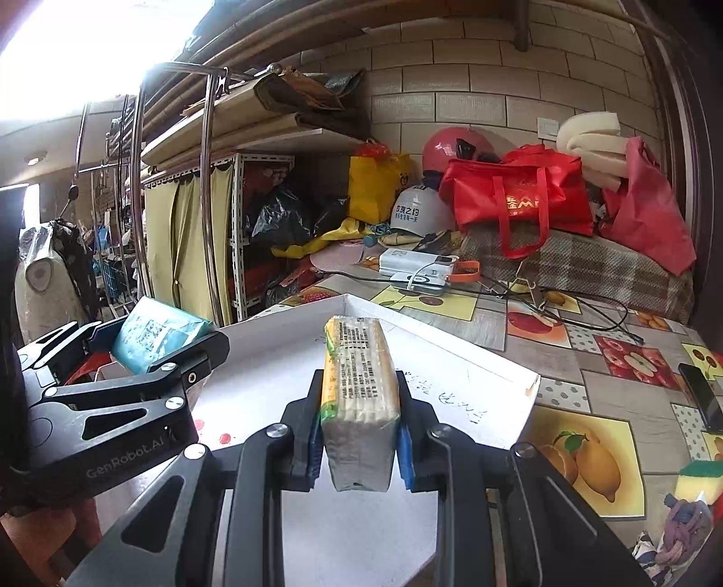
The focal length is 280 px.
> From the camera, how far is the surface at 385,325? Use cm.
32
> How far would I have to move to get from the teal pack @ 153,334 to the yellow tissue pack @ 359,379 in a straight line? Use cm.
12
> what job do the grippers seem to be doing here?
They seem to be picking up small packs and moving them in or out of a white box.
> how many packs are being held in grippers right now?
Two packs
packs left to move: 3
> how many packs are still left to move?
There are 3 packs left to move.
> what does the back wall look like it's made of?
Brick or tile blocks
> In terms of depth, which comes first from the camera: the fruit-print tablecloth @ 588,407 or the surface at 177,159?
fruit-print tablecloth @ 588,407
